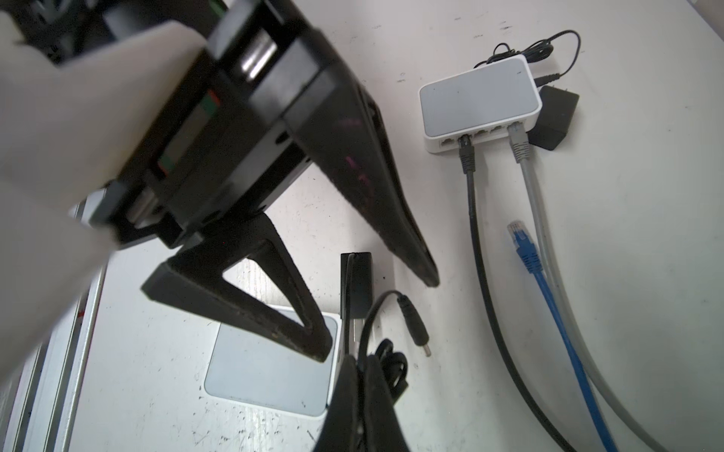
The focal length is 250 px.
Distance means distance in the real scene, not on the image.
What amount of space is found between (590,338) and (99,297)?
1.464 ft

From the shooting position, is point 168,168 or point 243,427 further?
point 243,427

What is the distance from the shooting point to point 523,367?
200mm

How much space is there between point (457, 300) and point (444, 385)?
0.208 ft

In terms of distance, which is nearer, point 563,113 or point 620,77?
point 563,113

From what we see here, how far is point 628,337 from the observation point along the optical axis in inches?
7.86

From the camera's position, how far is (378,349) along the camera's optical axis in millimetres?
132

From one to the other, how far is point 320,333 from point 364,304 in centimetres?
8.5

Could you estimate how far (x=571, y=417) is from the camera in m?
0.186

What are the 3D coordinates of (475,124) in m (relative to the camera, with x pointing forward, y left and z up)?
(0.239, -0.108, 0.086)

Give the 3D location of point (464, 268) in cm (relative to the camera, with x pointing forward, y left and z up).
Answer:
(23.0, -9.3, -3.9)

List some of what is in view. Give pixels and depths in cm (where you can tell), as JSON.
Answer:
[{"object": "loose blue cable", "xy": [525, 250]}, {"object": "black power adapter", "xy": [356, 286], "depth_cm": 21.3}, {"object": "bundled black cable", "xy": [392, 371]}]

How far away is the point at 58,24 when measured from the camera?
0.083 m

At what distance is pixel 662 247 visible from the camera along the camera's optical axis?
219mm

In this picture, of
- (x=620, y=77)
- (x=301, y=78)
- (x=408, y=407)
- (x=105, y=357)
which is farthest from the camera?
(x=620, y=77)

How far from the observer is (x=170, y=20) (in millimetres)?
81

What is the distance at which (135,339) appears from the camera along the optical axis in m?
0.236
